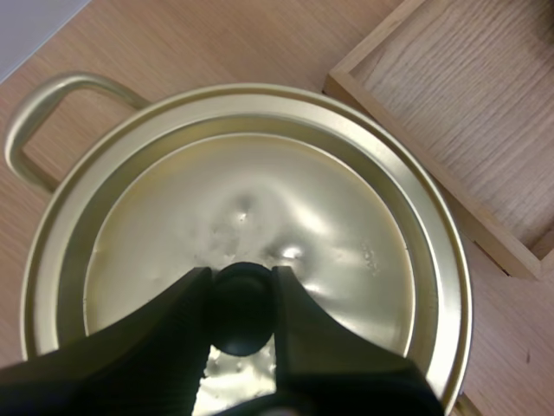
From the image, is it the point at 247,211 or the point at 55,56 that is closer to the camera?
the point at 247,211

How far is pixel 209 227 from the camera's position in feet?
0.48

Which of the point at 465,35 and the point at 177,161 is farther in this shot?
the point at 465,35

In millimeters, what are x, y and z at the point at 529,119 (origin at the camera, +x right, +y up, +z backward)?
(148, 53, -201)

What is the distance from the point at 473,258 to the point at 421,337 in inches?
3.65

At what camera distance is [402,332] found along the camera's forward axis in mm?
139

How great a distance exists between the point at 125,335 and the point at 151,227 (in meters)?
0.07

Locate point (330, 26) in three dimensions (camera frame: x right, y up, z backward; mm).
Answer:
(30, 115, -213)

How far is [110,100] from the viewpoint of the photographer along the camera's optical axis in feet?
0.69

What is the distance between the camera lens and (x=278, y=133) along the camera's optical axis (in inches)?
5.54

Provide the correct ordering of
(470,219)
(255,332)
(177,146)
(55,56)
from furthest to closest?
(55,56)
(470,219)
(177,146)
(255,332)

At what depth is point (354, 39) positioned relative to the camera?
213mm

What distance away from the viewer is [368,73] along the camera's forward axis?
0.662 ft

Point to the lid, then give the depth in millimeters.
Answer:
[259, 200], 148 millimeters

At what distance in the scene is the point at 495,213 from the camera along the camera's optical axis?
19.8cm

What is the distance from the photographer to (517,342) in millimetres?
199

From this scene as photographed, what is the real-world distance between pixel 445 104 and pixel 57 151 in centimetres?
24.1

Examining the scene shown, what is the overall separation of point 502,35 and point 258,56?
15.0 centimetres
